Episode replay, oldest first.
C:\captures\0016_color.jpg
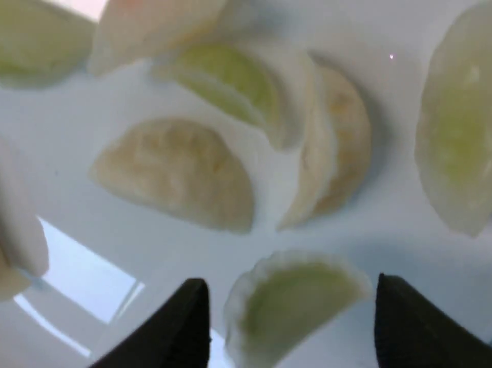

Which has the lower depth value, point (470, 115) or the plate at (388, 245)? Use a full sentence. Depth-wise, of point (470, 115) and the plate at (388, 245), the nearer is point (470, 115).
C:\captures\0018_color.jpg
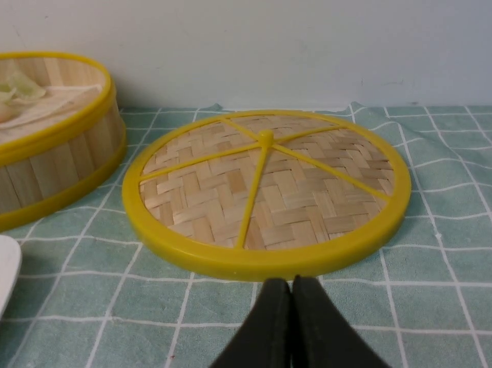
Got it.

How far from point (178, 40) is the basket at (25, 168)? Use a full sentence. The Euclidean distance from the basket at (25, 168) to point (178, 40) measures 233 millimetres.
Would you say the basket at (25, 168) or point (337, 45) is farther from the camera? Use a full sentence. Between the basket at (25, 168) and point (337, 45), the greater distance from the camera belongs to point (337, 45).
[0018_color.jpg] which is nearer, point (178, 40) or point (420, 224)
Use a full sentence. Depth-wise, of point (178, 40) and point (420, 224), the nearer is point (420, 224).
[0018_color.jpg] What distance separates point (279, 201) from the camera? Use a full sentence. The distance between the camera and point (279, 201) comes out to 343 millimetres.
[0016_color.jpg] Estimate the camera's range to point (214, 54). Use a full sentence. The camera sees point (214, 54) at a depth of 148 millimetres.
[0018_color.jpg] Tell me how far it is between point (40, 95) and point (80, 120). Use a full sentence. The segment joining point (40, 95) and point (80, 120) has a length of 154 millimetres.
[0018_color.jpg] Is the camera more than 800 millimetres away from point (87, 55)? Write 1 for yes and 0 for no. 0
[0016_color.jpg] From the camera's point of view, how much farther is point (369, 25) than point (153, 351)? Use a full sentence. Point (369, 25) is more remote from the camera than point (153, 351) by 64 millimetres.
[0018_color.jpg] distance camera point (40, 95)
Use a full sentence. Looking through the camera, point (40, 95) is about 511 millimetres away.
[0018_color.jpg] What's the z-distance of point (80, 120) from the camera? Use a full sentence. The estimated depth of point (80, 120) from the camera is 390 millimetres.
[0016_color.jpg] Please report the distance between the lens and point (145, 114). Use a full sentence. The distance from the camera to point (145, 114) is 163 millimetres.
